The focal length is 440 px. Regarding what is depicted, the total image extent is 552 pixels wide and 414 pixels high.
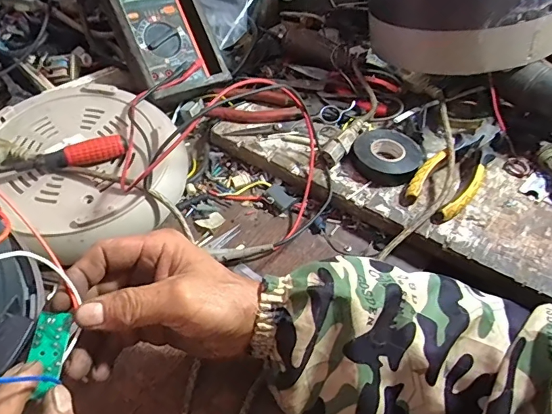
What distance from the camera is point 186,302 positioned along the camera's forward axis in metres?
0.27

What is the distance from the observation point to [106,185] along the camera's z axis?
430 mm

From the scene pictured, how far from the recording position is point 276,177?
50.5 centimetres

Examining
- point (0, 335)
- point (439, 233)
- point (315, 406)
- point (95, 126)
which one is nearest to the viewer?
point (0, 335)

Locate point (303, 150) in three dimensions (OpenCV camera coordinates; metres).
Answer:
(0.032, -0.066, 0.505)

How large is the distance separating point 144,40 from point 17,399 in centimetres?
43.1

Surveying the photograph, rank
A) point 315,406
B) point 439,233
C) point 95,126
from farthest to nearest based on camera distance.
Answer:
1. point 95,126
2. point 439,233
3. point 315,406

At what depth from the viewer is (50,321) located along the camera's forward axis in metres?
0.27

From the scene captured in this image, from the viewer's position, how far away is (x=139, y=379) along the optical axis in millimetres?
352

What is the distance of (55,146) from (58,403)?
299 millimetres

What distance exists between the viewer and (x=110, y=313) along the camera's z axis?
0.27 metres

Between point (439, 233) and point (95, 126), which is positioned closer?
point (439, 233)

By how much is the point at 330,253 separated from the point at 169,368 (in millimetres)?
189

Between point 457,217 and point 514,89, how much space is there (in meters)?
0.17

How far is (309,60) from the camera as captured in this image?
0.62m

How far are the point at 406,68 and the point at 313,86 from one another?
0.373ft

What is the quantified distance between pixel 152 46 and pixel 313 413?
1.455ft

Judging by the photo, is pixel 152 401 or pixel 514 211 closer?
pixel 152 401

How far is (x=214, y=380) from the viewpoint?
1.173 feet

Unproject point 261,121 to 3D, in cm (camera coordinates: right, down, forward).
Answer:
(-1.7, -10.6, 53.7)

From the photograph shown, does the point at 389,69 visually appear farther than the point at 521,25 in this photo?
Yes

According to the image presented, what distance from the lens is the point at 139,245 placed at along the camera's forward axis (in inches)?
11.47

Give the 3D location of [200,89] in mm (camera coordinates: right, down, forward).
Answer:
(-95, -148, 545)
